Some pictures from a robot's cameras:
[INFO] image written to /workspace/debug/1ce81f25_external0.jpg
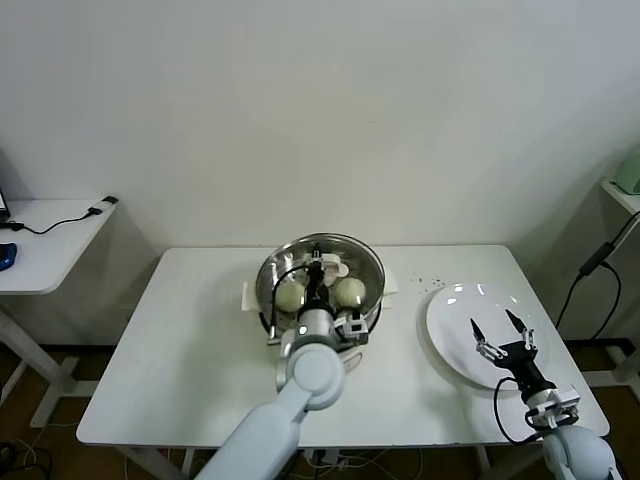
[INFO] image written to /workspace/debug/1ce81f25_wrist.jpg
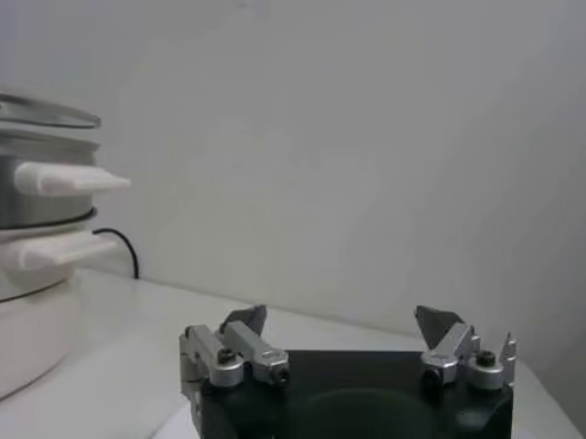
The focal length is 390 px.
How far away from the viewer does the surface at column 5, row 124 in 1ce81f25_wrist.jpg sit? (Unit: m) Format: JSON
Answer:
{"estimate_m": 0.284}
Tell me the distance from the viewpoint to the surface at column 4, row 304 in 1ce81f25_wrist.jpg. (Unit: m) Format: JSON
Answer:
{"estimate_m": 0.301}
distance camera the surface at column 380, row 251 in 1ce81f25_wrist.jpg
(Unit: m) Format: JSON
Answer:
{"estimate_m": 0.577}
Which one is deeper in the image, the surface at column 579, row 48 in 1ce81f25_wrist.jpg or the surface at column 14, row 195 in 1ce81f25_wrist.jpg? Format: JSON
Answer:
{"estimate": "surface at column 579, row 48 in 1ce81f25_wrist.jpg"}
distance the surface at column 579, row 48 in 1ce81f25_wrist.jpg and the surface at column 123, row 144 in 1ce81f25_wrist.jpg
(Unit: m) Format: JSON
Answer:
{"estimate_m": 0.698}
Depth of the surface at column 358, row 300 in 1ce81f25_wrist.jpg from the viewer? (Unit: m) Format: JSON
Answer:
{"estimate_m": 0.592}
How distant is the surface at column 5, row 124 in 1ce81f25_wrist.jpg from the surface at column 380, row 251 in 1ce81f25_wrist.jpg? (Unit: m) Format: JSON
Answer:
{"estimate_m": 0.454}
